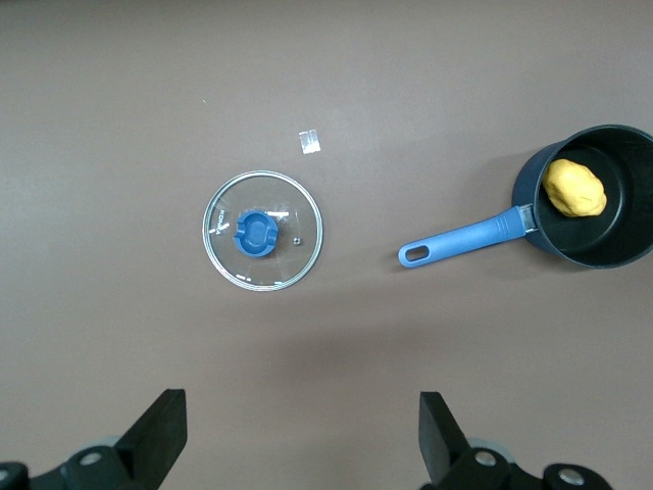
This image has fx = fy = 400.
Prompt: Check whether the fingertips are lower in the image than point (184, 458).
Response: no

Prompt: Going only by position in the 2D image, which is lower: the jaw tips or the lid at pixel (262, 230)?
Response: the jaw tips

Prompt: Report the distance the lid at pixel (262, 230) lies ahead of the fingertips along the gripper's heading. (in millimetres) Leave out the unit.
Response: 360

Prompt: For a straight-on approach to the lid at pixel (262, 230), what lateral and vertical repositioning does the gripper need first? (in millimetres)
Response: left by 78; up by 56

